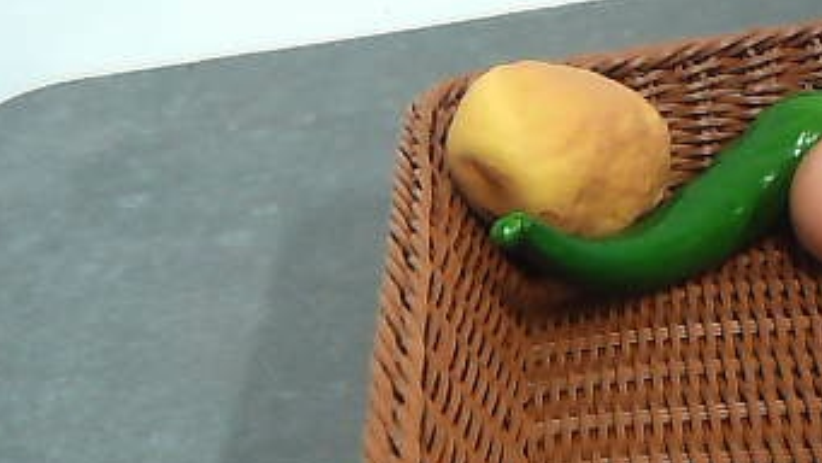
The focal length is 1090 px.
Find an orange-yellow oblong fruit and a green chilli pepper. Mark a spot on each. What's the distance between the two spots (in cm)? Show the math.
Orange-yellow oblong fruit: pixel (555, 148), depth ≈ 34.5 cm
Green chilli pepper: pixel (688, 213), depth ≈ 37.0 cm
Offset in the image plane ≈ 5.1 cm
Depth offset = 37.0 - 34.5 = 2.5 cm
Straight-line distance = √(offset in the image plane² + depth offset²) = √(5.1² + 2.5²) = 5.7 cm
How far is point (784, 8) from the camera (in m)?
0.63
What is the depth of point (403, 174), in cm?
36.7
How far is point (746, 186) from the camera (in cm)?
37.5
